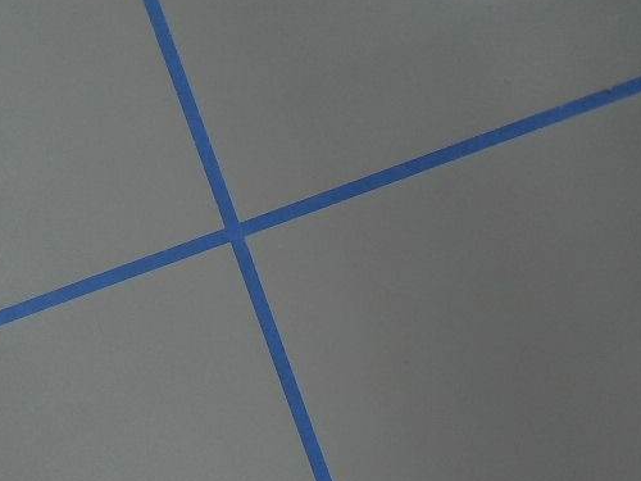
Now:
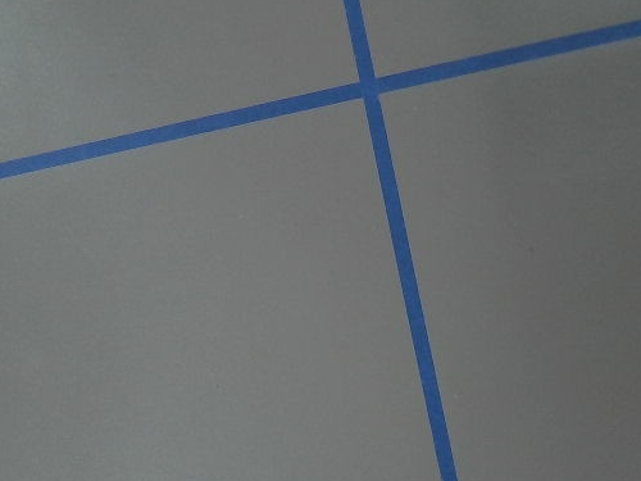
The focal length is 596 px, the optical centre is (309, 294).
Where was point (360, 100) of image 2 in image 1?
[228, 245]
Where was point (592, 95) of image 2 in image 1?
[439, 212]
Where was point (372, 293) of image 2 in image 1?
[265, 422]
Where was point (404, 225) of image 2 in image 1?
[285, 354]
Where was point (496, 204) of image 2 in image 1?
[367, 323]
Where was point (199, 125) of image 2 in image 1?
[80, 287]
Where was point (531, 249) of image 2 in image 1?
[405, 360]
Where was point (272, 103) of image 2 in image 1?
[146, 258]
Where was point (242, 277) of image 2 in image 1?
[141, 425]
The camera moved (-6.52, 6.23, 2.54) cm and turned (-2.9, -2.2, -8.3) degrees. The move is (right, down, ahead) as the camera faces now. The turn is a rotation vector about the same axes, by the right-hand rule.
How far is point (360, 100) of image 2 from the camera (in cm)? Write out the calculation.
In image 1: (228, 245)
Lens distortion: small
Without the rotation = (228, 245) rotated by (2.9, 2.2, 8.3) degrees = (261, 205)
Shift in y = 205 − 100 = 105 px
Pixels from centre = 205 − 294 = -89 px
Depth = (focal length × move down − pixels from centre × move ahead) ÷ shift = (596 × 6.23 − (-89) × 2.54) ÷ 105 = (3713.08 − (-226.06)) ÷ 105 = 3939.14 ÷ 105 = 37.5 cm
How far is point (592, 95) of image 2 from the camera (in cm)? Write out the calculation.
In image 1: (439, 212)
Lens distortion: small
Without the rotation = (439, 212) rotated by (2.9, 2.2, 8.3) degrees = (477, 202)
Shift in x = 477 − 592 = -115 px
Pixels from centre = 477 − 309 = 168 px
Depth = (focal length × move right − pixels from centre × move ahead) ÷ shift = (596 × (-6.52) − 168 × 2.54) ÷ (-115) = (-3885.92 − 426.72) ÷ (-115) = -4312.64 ÷ (-115) = 37.5 cm
